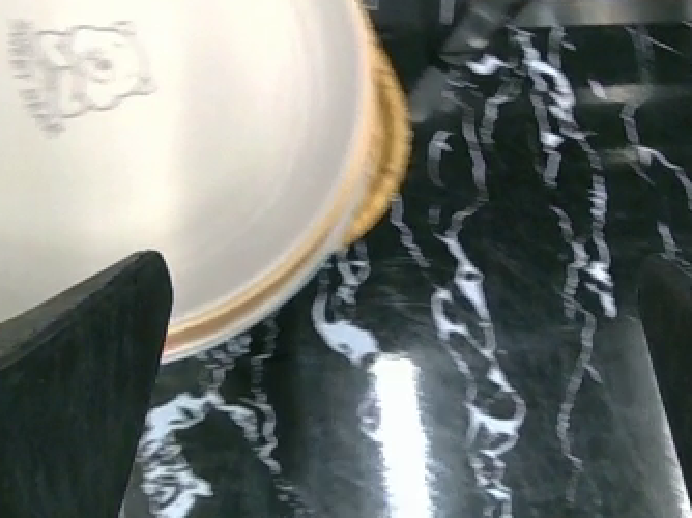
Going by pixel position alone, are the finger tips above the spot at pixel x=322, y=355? yes
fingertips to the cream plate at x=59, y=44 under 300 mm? yes
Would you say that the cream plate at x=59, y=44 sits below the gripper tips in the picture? no
